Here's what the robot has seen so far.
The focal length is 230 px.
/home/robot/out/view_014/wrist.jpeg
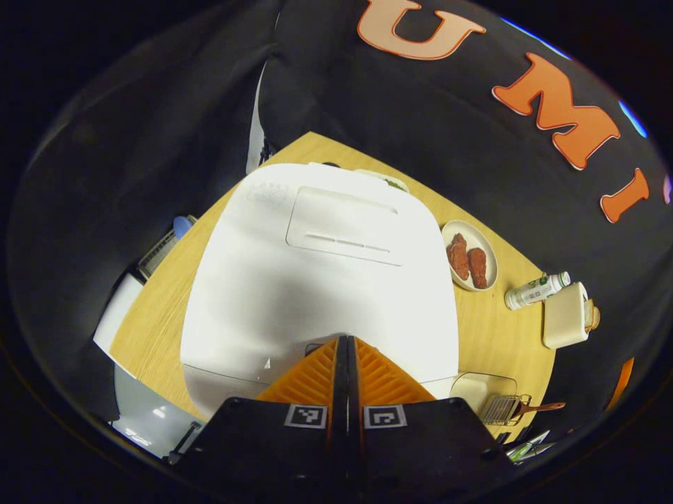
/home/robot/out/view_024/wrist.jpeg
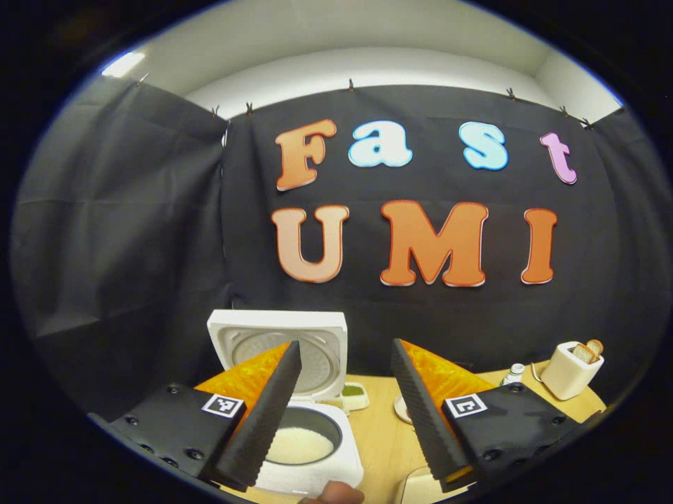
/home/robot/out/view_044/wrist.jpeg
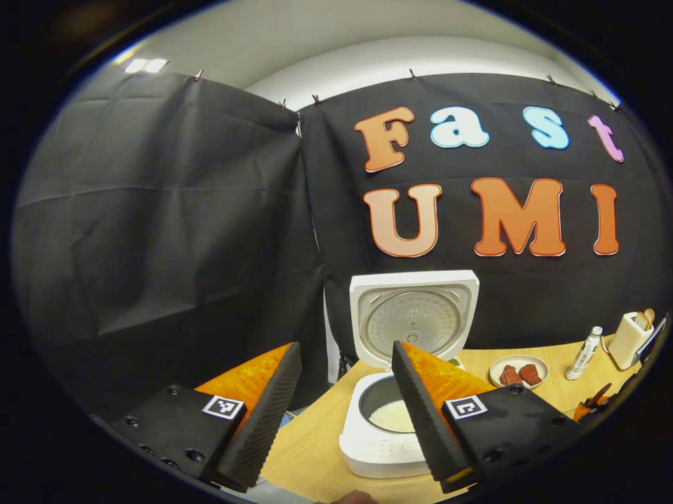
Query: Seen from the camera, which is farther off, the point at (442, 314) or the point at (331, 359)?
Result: The point at (331, 359).
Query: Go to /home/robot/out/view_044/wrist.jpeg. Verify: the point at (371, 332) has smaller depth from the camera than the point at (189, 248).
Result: Yes.
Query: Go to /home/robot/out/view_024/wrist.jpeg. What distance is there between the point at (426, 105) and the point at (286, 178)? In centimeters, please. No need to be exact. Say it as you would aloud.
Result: Sixty-nine centimetres.
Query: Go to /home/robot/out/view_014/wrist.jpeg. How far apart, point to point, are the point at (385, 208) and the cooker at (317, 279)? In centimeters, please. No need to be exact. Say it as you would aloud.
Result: Thirteen centimetres.
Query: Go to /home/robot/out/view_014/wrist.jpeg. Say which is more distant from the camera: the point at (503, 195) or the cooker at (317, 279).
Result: The point at (503, 195).
